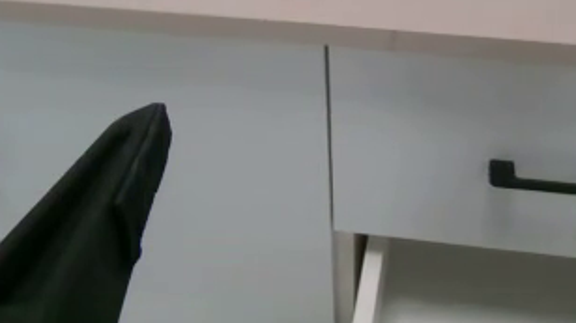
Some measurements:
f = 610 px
A string stretched from the spot at pixel (201, 273) to the spot at pixel (575, 232) would measure 38 cm.
The distance between the lens and the spot at pixel (281, 206) is 57 cm.
From where the picture was taken, the spot at pixel (201, 273) is about 67 cm away.
